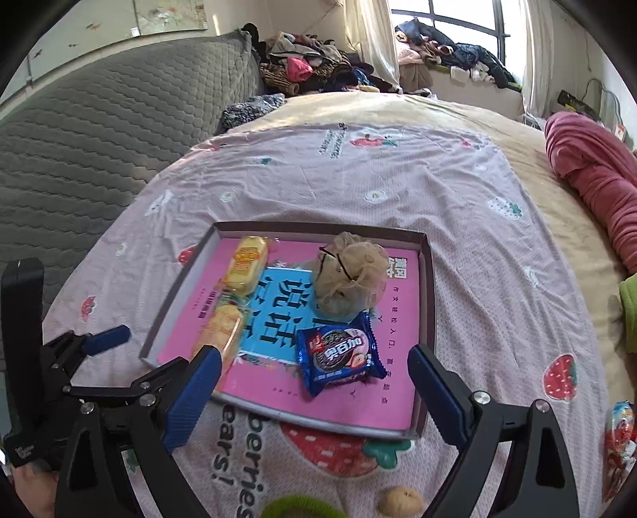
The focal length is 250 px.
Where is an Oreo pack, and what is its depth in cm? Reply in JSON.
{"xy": [340, 355], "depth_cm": 20.3}
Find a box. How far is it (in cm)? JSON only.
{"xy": [428, 287], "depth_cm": 23.8}
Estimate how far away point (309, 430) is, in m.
0.189
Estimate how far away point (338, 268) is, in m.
0.241
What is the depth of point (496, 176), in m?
0.381
